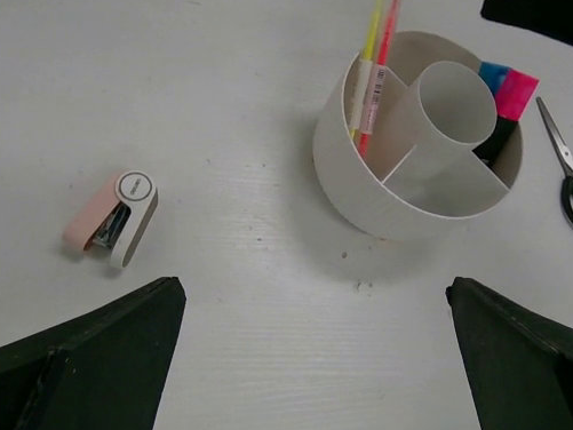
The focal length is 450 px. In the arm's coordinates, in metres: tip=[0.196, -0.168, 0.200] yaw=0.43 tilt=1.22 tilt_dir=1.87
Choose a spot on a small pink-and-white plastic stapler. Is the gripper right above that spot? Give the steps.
Small pink-and-white plastic stapler: at (113, 222)
Spot straight below the gripper: (236, 337)
Offset right in the image ≈ -0.089 m
Offset up in the image ≈ 0.070 m
Image right, in the arm's axes = (cos(yaw), sin(yaw)) = (cos(0.43), sin(0.43)) = (0.909, 0.417)
Image up, in the arm's axes = (-sin(yaw), cos(yaw)) = (-0.417, 0.909)
Move = offset right * image right + offset up * image up = -0.089 * (0.909, 0.417) + 0.070 * (-0.417, 0.909) = (-0.110, 0.027) m
Goal = tip + move = (0.196, -0.168) + (-0.110, 0.027) = (0.086, -0.141) m
Distance to move = sqrt((-0.110)^2 + 0.027^2) = 0.113 m
Lined up (within 0.02 m)? 0.113 >= 0.02, so no
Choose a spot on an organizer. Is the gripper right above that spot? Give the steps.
Organizer: at (418, 184)
Spot straight below the gripper: (236, 337)
Offset right in the image ≈ 0.132 m
Offset up in the image ≈ 0.121 m
Image right, in the arm's axes = (cos(yaw), sin(yaw)) = (cos(0.43), sin(0.43)) = (0.909, 0.417)
Image up, in the arm's axes = (-sin(yaw), cos(yaw)) = (-0.417, 0.909)
Move = offset right * image right + offset up * image up = 0.132 * (0.909, 0.417) + 0.121 * (-0.417, 0.909) = (0.070, 0.165) m
Goal = tip + move = (0.196, -0.168) + (0.070, 0.165) = (0.266, -0.003) m
Distance to move = sqrt(0.070^2 + 0.165^2) = 0.179 m
Lined up (within 0.02 m)? 0.179 >= 0.02, so no
